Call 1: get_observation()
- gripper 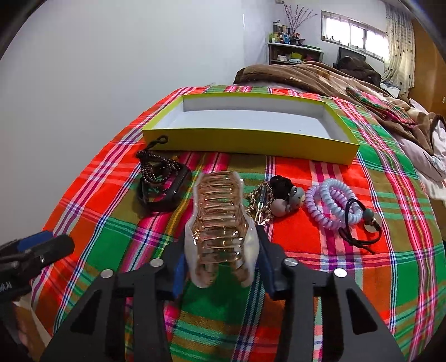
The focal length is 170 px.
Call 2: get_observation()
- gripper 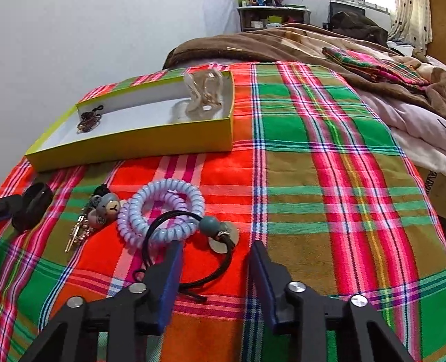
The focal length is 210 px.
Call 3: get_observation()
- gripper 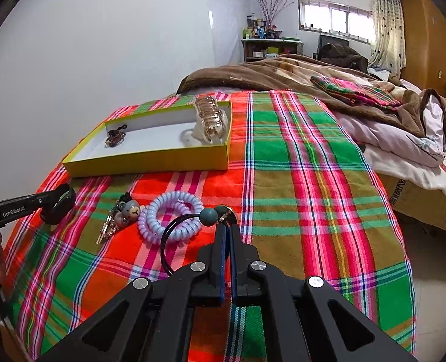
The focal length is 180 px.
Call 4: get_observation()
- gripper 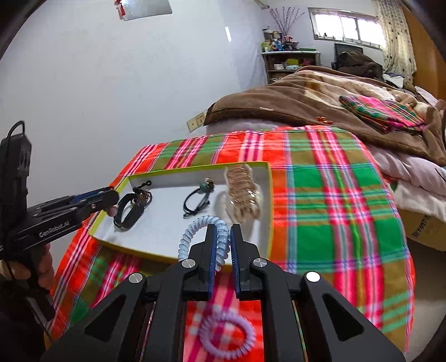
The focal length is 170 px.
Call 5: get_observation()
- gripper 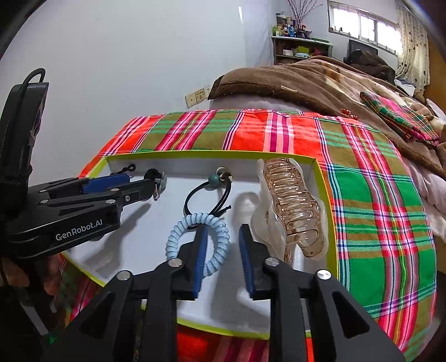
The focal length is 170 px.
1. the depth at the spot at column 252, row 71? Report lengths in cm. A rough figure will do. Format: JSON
{"result_cm": 39}
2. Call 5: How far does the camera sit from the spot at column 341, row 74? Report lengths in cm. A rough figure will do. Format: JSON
{"result_cm": 57}
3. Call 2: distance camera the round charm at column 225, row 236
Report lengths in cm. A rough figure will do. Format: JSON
{"result_cm": 13}
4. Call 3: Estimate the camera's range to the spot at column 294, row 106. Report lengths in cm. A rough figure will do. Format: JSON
{"result_cm": 34}
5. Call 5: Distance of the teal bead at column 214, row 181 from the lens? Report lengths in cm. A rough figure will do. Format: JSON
{"result_cm": 17}
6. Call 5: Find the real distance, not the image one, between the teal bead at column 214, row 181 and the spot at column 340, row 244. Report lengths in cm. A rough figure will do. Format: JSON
{"result_cm": 14}
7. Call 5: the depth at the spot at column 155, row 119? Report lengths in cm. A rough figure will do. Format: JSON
{"result_cm": 33}
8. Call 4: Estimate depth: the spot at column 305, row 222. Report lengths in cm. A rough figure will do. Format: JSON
{"result_cm": 18}
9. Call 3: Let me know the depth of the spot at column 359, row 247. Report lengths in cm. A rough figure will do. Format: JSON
{"result_cm": 12}
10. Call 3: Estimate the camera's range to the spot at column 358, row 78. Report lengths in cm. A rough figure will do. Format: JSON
{"result_cm": 82}
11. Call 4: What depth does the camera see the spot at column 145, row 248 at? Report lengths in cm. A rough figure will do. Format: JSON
{"result_cm": 21}
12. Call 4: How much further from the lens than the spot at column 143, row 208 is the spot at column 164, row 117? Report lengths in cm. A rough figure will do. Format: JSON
{"result_cm": 73}
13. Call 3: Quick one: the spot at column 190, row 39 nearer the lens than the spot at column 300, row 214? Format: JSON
{"result": false}
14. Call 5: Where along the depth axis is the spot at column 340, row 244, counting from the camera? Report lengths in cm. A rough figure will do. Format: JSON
{"result_cm": 12}
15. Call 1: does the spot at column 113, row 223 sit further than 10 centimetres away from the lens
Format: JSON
{"result": true}
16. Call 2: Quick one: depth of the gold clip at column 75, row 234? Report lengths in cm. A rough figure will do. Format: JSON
{"result_cm": 14}
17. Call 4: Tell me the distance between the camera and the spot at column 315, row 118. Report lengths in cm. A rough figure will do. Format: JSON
{"result_cm": 43}
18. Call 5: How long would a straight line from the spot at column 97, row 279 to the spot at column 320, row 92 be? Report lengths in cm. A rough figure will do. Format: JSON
{"result_cm": 56}
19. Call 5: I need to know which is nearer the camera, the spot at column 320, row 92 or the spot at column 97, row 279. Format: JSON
{"result": "spot at column 97, row 279"}
